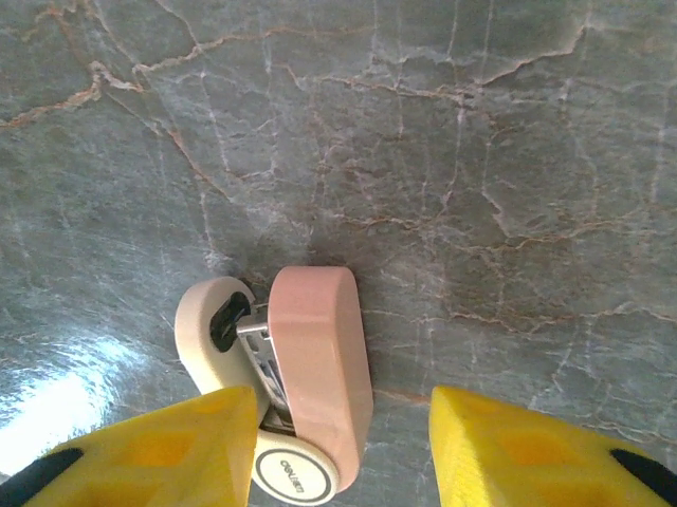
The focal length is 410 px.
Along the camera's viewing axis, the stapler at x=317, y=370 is 0.093 m out.
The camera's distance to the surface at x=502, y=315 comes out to 0.101 m.
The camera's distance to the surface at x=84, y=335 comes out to 0.151 m.
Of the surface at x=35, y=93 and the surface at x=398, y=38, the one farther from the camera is the surface at x=35, y=93.
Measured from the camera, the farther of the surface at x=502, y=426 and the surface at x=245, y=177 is the surface at x=245, y=177.
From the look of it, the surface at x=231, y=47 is 0.089 m from the camera.
